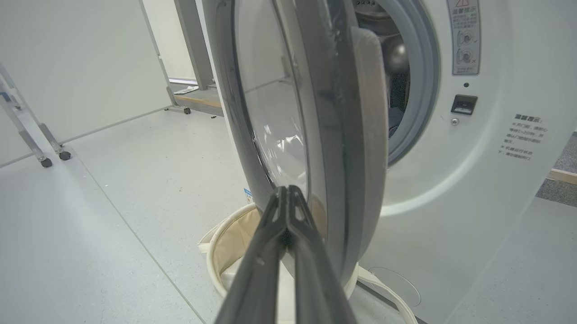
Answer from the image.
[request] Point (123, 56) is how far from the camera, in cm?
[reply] 171.9 cm
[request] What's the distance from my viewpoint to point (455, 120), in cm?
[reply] 26.7 cm
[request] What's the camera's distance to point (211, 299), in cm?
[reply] 56.5 cm
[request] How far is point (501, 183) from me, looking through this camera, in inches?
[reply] 9.9 in
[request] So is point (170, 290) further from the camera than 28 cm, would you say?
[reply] yes
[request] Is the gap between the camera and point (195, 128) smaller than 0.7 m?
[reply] no
